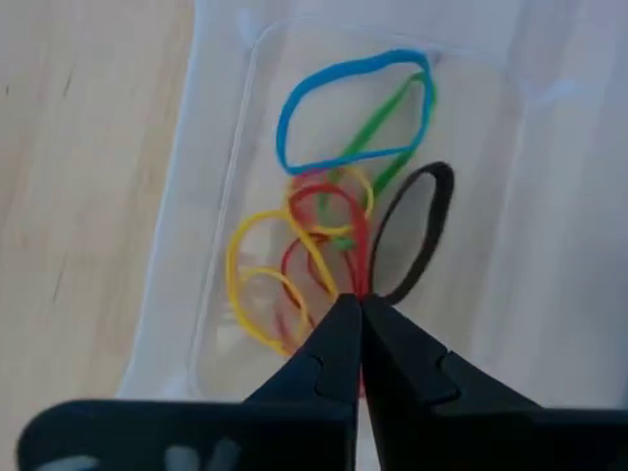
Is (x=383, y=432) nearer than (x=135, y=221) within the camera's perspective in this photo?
Yes

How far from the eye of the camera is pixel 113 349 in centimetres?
17.7

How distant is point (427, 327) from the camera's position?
180 millimetres

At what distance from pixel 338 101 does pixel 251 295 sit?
0.289 feet

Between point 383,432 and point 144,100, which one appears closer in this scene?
point 383,432

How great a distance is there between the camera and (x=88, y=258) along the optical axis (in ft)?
0.58

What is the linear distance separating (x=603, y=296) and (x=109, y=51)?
23.5 centimetres

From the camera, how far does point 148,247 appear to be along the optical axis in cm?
17.6

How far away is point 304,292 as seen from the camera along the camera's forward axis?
0.579 feet

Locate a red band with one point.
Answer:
(360, 246)

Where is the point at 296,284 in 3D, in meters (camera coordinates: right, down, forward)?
(-0.007, 0.020, 0.176)

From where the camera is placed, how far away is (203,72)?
17.6cm

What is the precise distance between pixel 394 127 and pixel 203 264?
98mm

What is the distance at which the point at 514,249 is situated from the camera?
18.2 cm

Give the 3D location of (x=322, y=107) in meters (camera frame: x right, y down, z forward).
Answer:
(0.003, -0.053, 0.176)

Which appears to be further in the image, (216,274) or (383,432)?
(216,274)

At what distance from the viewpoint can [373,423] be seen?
0.291ft

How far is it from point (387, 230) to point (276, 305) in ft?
0.18
